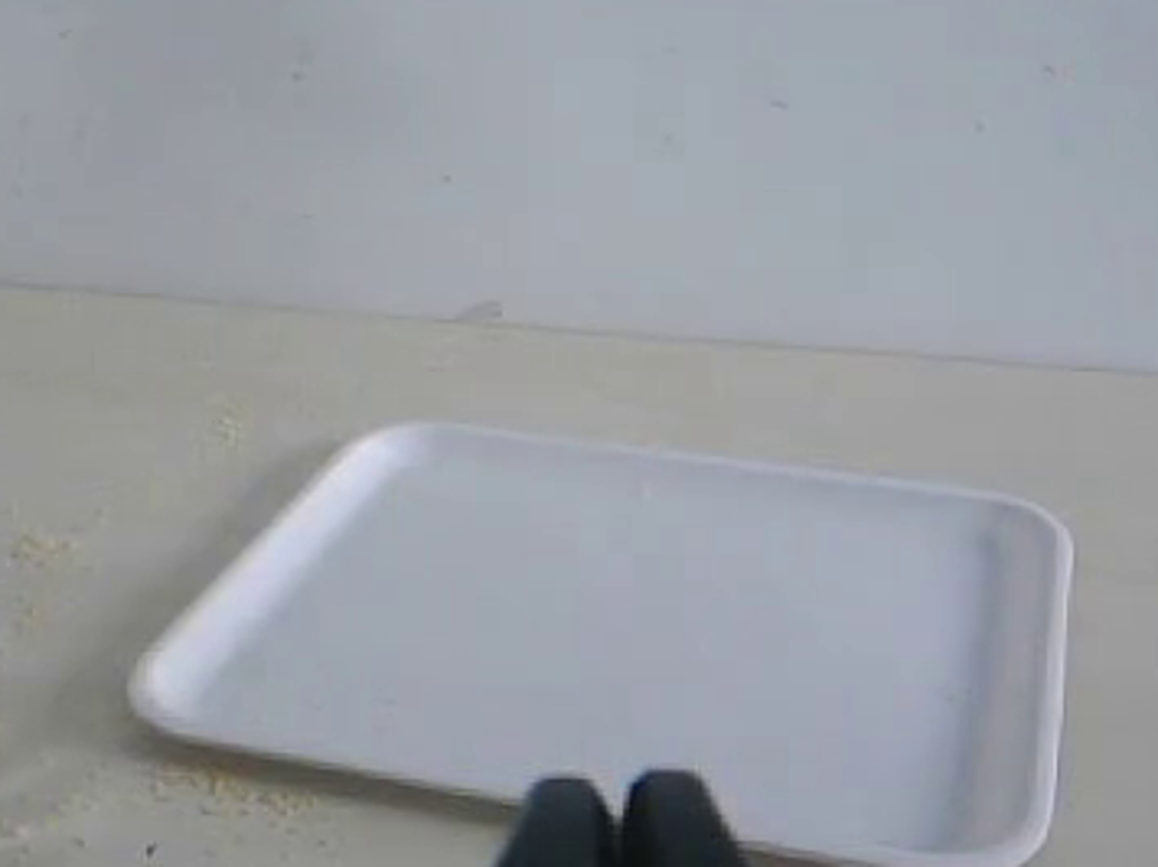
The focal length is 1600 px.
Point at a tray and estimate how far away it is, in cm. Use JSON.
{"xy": [477, 611], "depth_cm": 52.2}
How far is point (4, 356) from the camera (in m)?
0.707
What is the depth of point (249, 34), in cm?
68.7
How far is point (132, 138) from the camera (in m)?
0.727
